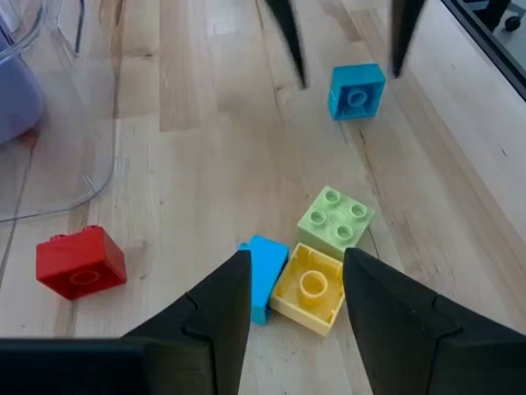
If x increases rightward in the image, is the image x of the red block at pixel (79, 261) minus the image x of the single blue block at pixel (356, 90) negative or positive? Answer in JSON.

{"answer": "negative"}

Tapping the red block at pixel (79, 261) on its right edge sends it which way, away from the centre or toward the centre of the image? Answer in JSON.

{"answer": "away from the centre"}

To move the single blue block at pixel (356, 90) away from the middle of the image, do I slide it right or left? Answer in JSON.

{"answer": "right"}

